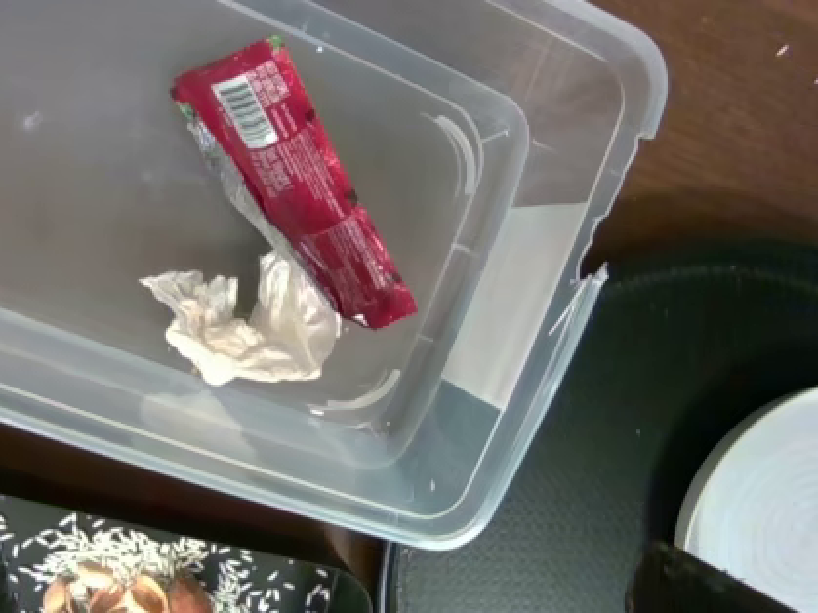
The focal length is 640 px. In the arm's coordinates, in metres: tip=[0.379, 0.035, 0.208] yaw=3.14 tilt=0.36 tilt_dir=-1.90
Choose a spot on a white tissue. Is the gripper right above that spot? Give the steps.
White tissue: at (270, 350)
Going straight down, the gripper lands at: (273, 381)
Offset right in the image ≈ -0.002 m
Offset up in the image ≈ 0.014 m
Image right, in the arm's axes = (cos(yaw), sin(yaw)) = (cos(3.14), sin(3.14)) = (-1.000, 0.002)
Image up, in the arm's axes = (-sin(yaw), cos(yaw)) = (-0.002, -1.000)
Move = offset right × image right + offset up × image up = -0.002 × (-1.000, 0.002) + 0.014 × (-0.002, -1.000) = (0.002, -0.014) m
Target = tip + move = (0.379, 0.035) + (0.002, -0.014) = (0.381, 0.021) m
Distance to move = √(0.002² + (-0.014)²) = 0.014 m
Lined up (within 0.02 m)? 0.014 < 0.02, so yes
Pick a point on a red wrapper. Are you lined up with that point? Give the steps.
Red wrapper: at (243, 94)
Going straight down, the gripper lands at: (273, 381)
Offset right in the image ≈ -0.012 m
Offset up in the image ≈ 0.123 m
Image right, in the arm's axes = (cos(yaw), sin(yaw)) = (cos(3.14), sin(3.14)) = (-1.000, 0.002)
Image up, in the arm's axes = (-sin(yaw), cos(yaw)) = (-0.002, -1.000)
Move = offset right × image right + offset up × image up = -0.012 × (-1.000, 0.002) + 0.123 × (-0.002, -1.000) = (0.012, -0.123) m
Target = tip + move = (0.379, 0.035) + (0.012, -0.123) = (0.391, -0.088) m
Distance to move = √(0.012² + (-0.123)²) = 0.124 m
Lined up (within 0.02 m)? 0.124 ≥ 0.02, so no
